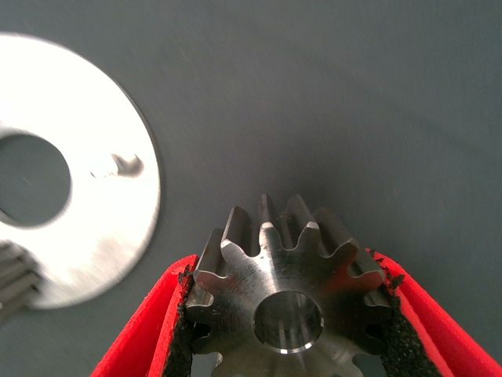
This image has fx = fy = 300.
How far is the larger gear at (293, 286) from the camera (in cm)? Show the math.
True span ~ 4.5 cm
Edges: (194, 286), (380, 286)
Span in pixels = 380 - 194 = 186 px
Distance from the camera = focal length * true span / span in pixels = 300 * 4.5 / 186 = 7.3 cm
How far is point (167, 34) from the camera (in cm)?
14.9
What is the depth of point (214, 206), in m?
0.162
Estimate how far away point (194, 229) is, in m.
0.163
